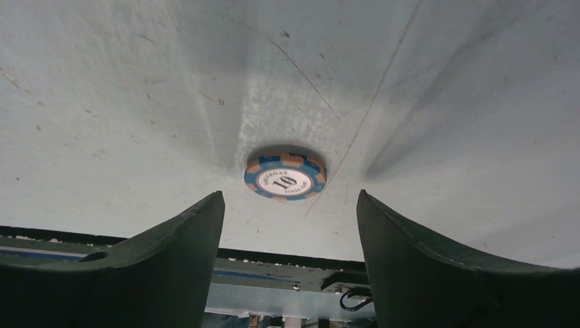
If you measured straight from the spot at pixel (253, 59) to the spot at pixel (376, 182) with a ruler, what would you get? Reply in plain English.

Straight-line distance, the spot at pixel (253, 59) to the spot at pixel (376, 182): 9.3 centimetres.

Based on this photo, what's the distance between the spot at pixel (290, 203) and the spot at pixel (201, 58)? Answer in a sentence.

Measured in 3D, the distance from the spot at pixel (290, 203) to the spot at pixel (201, 58) is 10.9 centimetres.

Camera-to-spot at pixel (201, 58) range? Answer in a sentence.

The spot at pixel (201, 58) appears at a camera distance of 9.3 centimetres.

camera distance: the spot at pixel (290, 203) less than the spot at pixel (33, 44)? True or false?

false

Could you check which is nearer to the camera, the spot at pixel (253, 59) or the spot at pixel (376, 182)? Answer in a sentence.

Looking at the spot at pixel (253, 59) and the spot at pixel (376, 182), the camera sits closer to the spot at pixel (253, 59).

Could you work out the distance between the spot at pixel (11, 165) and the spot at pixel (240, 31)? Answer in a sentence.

A straight line from the spot at pixel (11, 165) to the spot at pixel (240, 31) would be 16.0 centimetres long.

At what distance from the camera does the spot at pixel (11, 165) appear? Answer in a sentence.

Relative to the camera, the spot at pixel (11, 165) sits at a depth of 15.8 centimetres.

